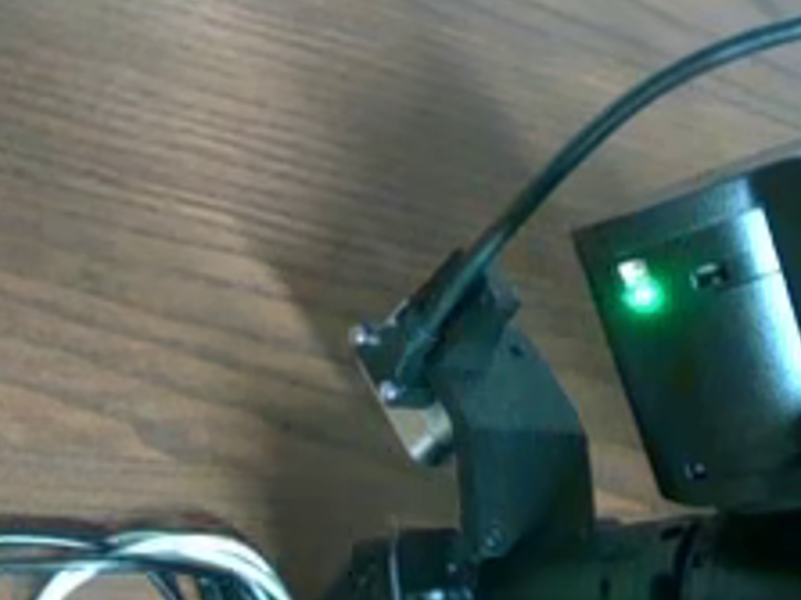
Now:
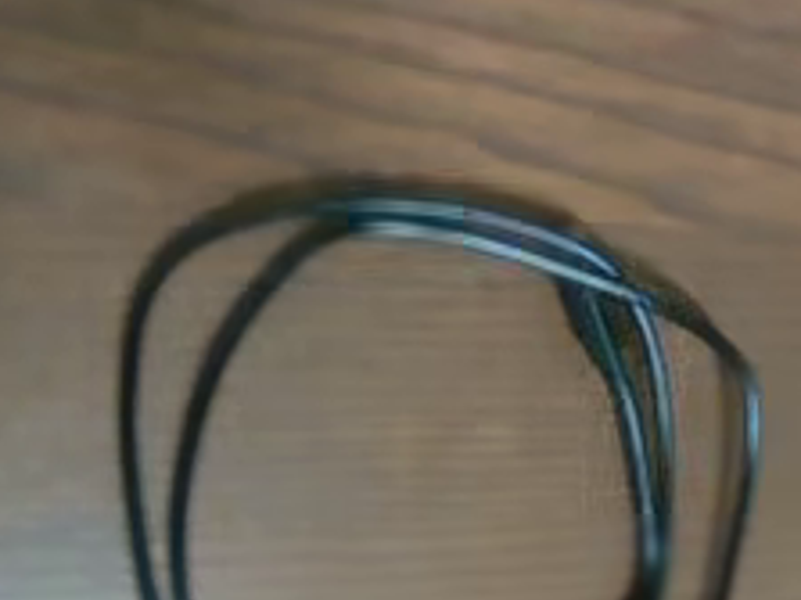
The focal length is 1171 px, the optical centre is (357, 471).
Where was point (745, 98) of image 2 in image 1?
hidden
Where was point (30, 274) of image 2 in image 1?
out of view
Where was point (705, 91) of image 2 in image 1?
hidden
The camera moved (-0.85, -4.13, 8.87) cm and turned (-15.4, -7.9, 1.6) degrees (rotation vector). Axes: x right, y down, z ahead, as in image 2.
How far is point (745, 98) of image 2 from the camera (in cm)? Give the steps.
Same point in image 1: hidden, so can't triangulate
Estimated depth ~ 31.3 cm
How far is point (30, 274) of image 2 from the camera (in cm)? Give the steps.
Same point in image 1: out of view, so can't triangulate
Estimated depth ~ 25.3 cm
